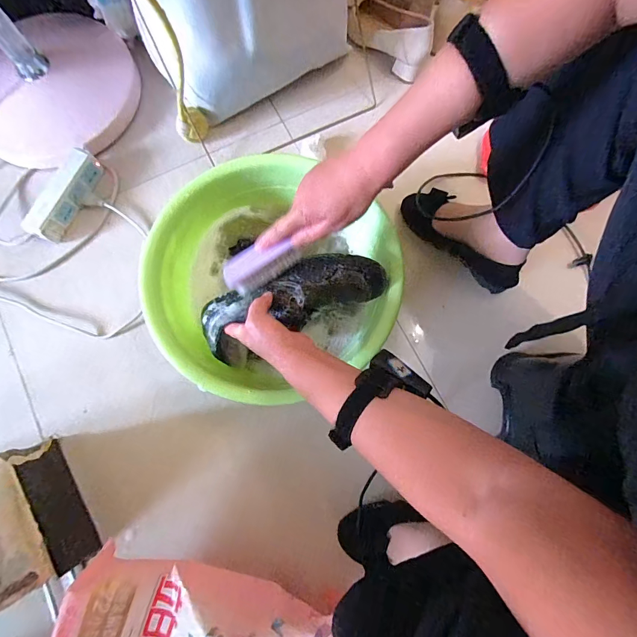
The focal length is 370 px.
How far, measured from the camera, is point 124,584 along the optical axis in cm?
41.7

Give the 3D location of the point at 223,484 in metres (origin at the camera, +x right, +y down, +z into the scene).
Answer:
(-0.160, 0.280, 0.617)

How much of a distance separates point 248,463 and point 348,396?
0.383 m

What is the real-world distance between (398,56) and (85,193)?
641 mm

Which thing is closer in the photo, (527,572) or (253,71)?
(527,572)

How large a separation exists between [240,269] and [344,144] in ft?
1.350

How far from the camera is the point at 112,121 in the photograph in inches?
26.36

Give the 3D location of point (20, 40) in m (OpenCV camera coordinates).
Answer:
(-0.494, -0.461, 0.609)

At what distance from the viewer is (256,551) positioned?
1.834 feet

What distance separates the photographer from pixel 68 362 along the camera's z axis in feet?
1.985

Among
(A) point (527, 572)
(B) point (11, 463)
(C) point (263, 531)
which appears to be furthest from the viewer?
(C) point (263, 531)

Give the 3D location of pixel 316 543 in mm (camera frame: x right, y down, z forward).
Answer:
(-3, 359, 585)

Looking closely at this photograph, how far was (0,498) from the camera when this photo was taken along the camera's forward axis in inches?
17.68

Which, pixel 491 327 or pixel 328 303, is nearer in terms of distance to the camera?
pixel 328 303

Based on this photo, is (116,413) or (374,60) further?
(374,60)

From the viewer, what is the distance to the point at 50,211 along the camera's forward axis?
614 mm

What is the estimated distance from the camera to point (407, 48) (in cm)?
68.6

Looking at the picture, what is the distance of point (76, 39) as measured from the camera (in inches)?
27.14

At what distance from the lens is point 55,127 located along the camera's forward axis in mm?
679

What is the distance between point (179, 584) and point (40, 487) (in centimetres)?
24.1

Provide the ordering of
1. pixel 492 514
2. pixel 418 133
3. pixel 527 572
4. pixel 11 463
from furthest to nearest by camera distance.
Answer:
pixel 11 463
pixel 418 133
pixel 492 514
pixel 527 572

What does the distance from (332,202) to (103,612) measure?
1.685ft

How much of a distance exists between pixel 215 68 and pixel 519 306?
0.642 metres
